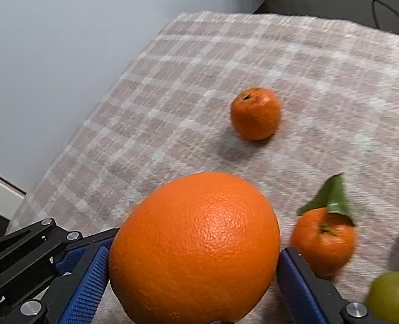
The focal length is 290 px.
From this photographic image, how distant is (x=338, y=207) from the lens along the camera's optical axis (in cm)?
13.6

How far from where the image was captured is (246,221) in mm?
102

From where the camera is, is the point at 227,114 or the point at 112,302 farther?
the point at 227,114

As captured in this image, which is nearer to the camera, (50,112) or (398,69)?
(398,69)

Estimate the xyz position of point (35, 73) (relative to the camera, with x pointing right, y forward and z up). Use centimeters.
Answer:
(-19.9, 30.9, 11.1)

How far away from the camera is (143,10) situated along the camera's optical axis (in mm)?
383

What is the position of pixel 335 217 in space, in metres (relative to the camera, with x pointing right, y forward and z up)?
(0.069, 0.136, -0.028)

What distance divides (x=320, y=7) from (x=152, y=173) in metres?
0.520

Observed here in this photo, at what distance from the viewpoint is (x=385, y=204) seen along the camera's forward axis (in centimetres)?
15.4

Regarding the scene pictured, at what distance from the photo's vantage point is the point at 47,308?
2.78 inches

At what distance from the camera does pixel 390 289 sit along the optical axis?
0.354 ft

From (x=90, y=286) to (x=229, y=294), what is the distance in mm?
48

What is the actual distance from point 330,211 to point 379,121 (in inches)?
3.80

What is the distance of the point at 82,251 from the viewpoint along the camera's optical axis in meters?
0.133

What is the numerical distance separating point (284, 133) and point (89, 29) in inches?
11.17

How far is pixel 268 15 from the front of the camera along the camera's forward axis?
0.998 feet

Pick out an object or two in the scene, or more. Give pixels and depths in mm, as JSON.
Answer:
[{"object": "small mandarin", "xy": [255, 112], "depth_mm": 202}, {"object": "leafed mandarin", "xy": [323, 240], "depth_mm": 133}, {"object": "big orange", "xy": [195, 249], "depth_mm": 94}]

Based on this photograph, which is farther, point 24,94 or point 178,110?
point 24,94
